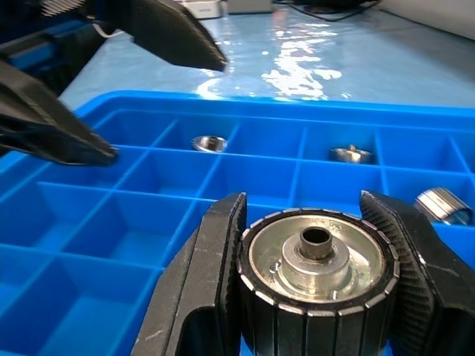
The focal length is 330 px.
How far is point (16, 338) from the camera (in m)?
0.141
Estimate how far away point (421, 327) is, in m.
0.061
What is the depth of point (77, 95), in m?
0.434
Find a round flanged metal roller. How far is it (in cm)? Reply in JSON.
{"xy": [318, 269], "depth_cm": 6.5}
